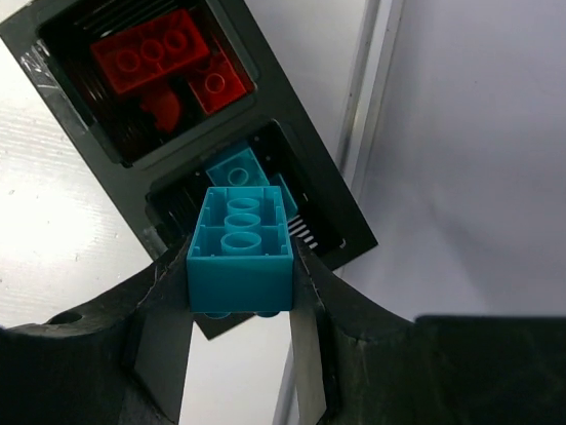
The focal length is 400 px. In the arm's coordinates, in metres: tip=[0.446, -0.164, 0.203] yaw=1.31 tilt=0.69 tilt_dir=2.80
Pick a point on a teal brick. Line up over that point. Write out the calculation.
Teal brick: at (239, 247)
Where the gripper would land: (242, 244)
Gap right in the image: about -0.002 m
Gap up in the image: about 0.007 m
Image right, in the arm's axes = (cos(yaw), sin(yaw)) = (cos(1.31), sin(1.31)) = (0.258, 0.966)
Image up, in the arm's axes = (-sin(yaw), cos(yaw)) = (-0.966, 0.258)
Move = gap right * image right + gap up * image up = -0.002 * (0.258, 0.966) + 0.007 * (-0.966, 0.258) = (-0.007, 0.000) m
Target = tip + move = (0.446, -0.164) + (-0.007, 0.000) = (0.439, -0.164) m
Length of the move = sqrt((-0.007)^2 + 0.000^2) = 0.007 m
Lined up before moving (within 0.02 m)? 0.007 < 0.02, so yes
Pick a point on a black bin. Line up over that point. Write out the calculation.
Black bin: at (341, 229)
Where the gripper would land: (242, 244)
Gap right in the image: about 0.053 m
Gap up in the image: about -0.011 m (measured in the arm's xy plane; from this camera angle, the point appears above the landing spot)
Image right, in the arm's axes = (cos(yaw), sin(yaw)) = (cos(1.31), sin(1.31)) = (0.258, 0.966)
Image up, in the arm's axes = (-sin(yaw), cos(yaw)) = (-0.966, 0.258)
Move = gap right * image right + gap up * image up = 0.053 * (0.258, 0.966) + (-0.011) * (-0.966, 0.258) = (0.024, 0.048) m
Target = tip + move = (0.446, -0.164) + (0.024, 0.048) = (0.470, -0.116) m
Length of the move = sqrt(0.024^2 + 0.048^2) = 0.054 m
Lined up before moving (within 0.02 m)? 0.054 >= 0.02, so no
